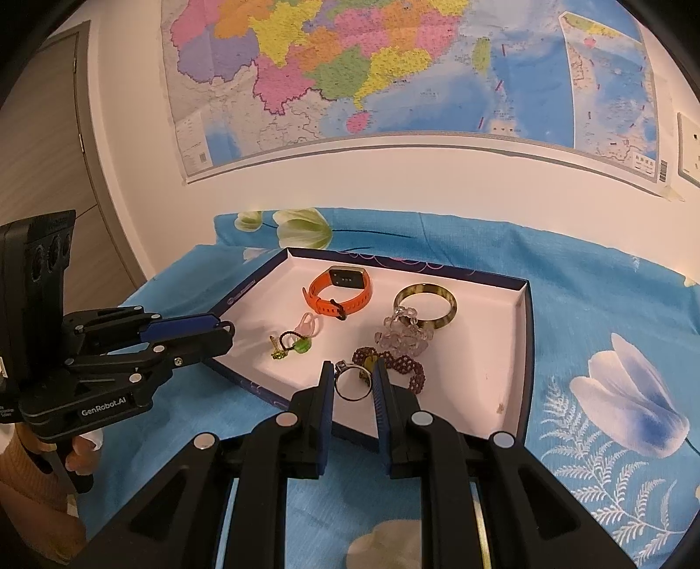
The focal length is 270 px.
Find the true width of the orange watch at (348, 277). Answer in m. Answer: 0.068 m.
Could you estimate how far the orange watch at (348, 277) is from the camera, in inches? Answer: 11.5 in.
